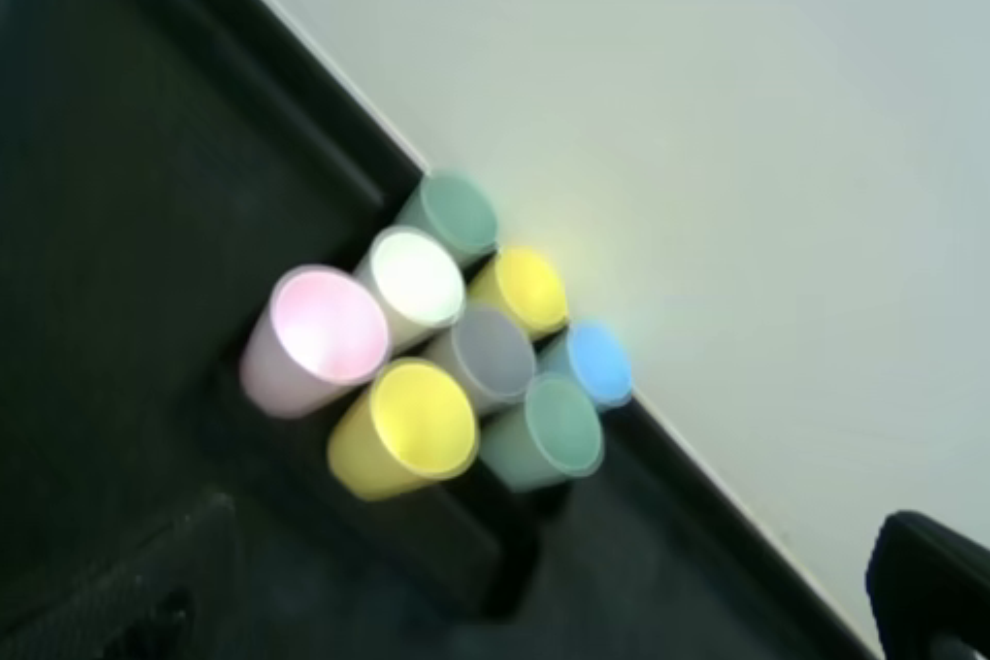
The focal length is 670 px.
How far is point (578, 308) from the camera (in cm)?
60.6
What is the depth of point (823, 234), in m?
0.49
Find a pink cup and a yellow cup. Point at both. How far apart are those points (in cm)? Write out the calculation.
Pink cup: at (318, 337), depth ≈ 41.4 cm
Yellow cup: at (403, 427), depth ≈ 40.9 cm
Offset across the image ≈ 7.7 cm
Depth offset = 41.4 - 40.9 = 0.5 cm
Distance = √(offset across the image² + depth offset²) = √(7.7² + 0.5²) = 7.7 cm
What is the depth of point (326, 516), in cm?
42.7
